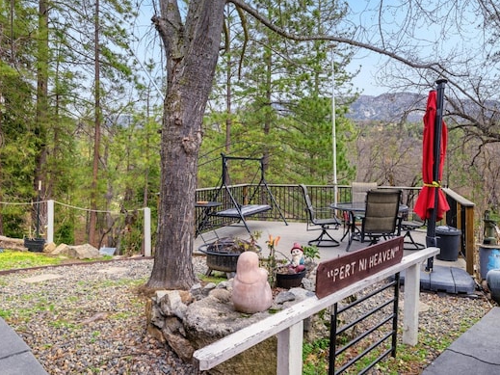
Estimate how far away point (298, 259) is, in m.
3.508
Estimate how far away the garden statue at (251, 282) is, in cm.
228.9
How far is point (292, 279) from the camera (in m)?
3.338
